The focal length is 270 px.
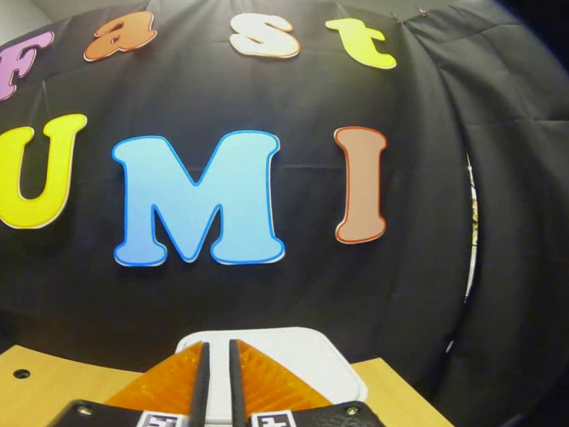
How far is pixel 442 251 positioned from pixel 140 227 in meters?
0.765

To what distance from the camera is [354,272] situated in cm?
59.9

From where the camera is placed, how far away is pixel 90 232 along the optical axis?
0.439m

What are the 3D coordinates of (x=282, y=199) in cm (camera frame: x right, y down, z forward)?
(-0.4, -3.1, 54.0)

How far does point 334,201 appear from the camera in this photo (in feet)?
1.879

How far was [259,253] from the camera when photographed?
0.518 m

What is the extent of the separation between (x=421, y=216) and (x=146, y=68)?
78.9 cm

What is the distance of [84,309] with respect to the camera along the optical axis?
43.5 centimetres

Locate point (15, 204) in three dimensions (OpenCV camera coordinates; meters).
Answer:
(-0.586, -0.038, 0.353)

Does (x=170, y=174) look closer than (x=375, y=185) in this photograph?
Yes

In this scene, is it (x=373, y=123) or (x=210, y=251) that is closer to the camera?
(x=210, y=251)

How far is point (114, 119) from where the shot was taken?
0.447 m

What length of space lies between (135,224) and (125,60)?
0.463 m

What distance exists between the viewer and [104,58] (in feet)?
1.417

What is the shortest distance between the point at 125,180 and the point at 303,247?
1.320 feet

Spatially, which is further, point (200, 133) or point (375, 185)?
point (375, 185)

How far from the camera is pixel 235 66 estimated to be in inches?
20.47

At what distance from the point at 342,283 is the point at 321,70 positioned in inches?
23.15

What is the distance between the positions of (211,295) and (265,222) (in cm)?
20.5

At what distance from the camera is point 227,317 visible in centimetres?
51.8

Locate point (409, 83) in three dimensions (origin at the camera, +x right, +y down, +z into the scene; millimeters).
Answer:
(407, -438, 640)
